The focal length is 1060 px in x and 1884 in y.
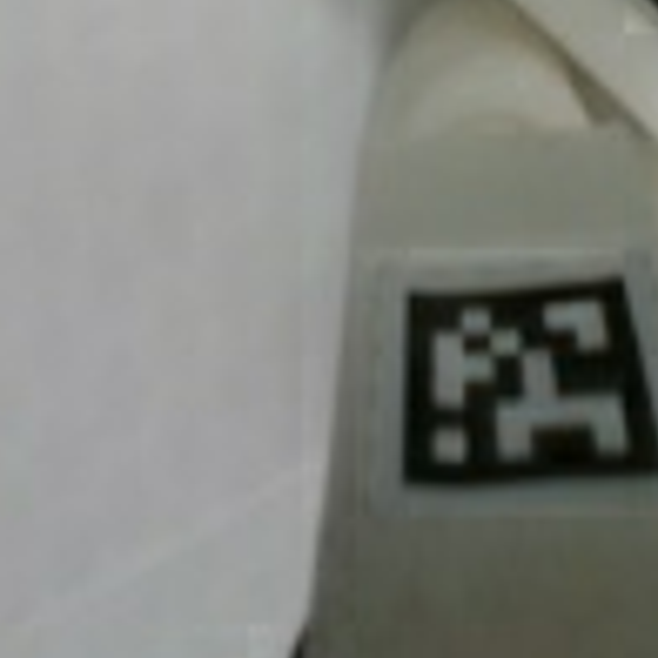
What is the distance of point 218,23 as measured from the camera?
6.00 inches

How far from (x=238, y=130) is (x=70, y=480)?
0.040 metres

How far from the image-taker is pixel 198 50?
15.3 centimetres

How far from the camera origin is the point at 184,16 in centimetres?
15.3

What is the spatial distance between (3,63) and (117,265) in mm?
22

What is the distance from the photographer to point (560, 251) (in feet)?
0.301

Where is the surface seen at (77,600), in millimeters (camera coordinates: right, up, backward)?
(-38, -23, -171)

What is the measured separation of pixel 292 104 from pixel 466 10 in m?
0.027

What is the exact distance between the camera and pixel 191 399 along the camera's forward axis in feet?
0.537

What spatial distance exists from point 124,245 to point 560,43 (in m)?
0.066

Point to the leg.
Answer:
(533, 453)

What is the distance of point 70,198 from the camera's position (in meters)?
0.159

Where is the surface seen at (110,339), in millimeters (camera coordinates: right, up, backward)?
(-32, -1, -163)

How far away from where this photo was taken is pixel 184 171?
15.7 centimetres

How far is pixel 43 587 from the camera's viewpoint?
0.171 metres
